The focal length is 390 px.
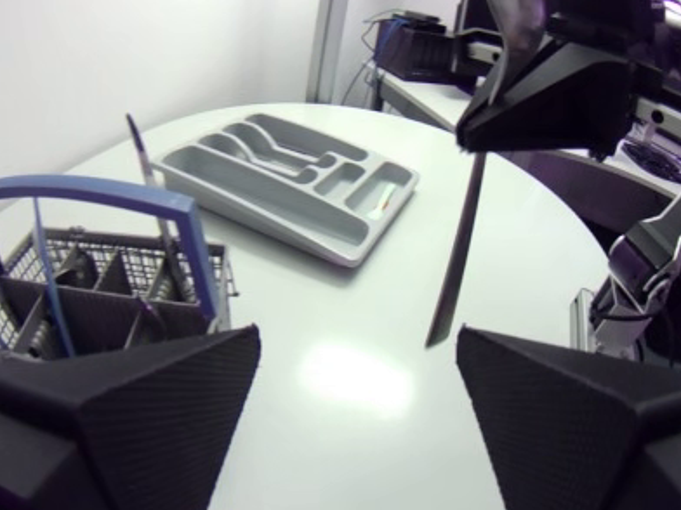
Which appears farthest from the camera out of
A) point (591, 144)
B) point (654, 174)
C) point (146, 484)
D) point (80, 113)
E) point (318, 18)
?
point (654, 174)

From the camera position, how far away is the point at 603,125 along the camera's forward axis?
5.32 inches

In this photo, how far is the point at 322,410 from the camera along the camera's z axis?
1.142 feet

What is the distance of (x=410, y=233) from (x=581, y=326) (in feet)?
0.93

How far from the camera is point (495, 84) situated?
137mm

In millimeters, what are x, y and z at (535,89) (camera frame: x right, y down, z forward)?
(74, -63, 126)

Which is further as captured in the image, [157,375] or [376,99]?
[376,99]

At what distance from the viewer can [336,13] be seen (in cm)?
86.0

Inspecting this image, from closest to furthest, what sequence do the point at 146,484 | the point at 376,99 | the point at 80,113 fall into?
the point at 146,484 → the point at 80,113 → the point at 376,99

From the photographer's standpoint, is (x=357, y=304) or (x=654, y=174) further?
(x=654, y=174)

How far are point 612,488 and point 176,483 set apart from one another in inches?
3.22

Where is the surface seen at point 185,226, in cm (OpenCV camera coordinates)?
(-9.2, -1.6, 21.9)

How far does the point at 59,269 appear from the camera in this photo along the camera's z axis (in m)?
0.28

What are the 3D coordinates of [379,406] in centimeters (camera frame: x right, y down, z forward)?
(3.6, 14.6, 35.8)

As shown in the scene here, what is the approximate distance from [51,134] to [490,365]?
0.79 metres

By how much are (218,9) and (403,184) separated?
2.134ft

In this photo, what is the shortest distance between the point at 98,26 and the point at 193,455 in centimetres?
79.2

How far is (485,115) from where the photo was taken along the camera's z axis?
0.13 meters

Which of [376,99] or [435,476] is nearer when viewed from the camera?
[435,476]

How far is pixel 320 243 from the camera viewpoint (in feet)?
1.57

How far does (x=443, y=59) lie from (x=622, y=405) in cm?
151.5

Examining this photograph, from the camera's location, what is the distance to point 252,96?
1.10 metres

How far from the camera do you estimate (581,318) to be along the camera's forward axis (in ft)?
1.44
